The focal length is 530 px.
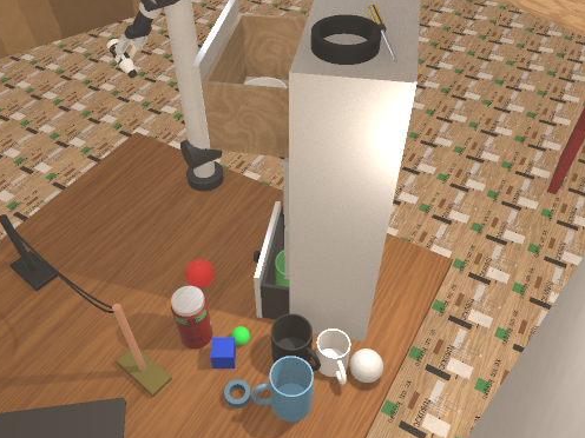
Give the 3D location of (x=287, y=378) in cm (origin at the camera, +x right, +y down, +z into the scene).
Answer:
(-1.1, 32.2, 105.7)

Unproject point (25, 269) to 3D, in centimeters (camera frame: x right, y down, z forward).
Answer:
(-65.5, 12.3, 125.9)

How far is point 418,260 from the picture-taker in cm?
130.2

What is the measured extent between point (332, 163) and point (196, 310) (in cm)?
43.3

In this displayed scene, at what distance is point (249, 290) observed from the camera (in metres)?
1.238

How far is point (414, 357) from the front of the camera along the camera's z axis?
204.7 centimetres

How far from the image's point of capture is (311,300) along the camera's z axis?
1.071m

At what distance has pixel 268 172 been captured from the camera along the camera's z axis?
278.1cm

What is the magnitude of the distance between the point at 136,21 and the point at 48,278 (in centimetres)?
81.1

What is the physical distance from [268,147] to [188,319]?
41.9cm

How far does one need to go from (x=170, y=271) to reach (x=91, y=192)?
39.0 centimetres

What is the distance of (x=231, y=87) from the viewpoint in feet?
2.457

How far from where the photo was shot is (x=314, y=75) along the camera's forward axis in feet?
2.289

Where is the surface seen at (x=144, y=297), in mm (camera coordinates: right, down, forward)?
(-349, 185, 1222)

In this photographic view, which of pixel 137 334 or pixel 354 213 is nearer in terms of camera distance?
pixel 354 213

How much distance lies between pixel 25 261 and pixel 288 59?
0.793 m

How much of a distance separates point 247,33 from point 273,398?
26.42 inches

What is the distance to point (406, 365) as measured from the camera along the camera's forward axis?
2.023m

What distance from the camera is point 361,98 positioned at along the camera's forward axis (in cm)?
71.0
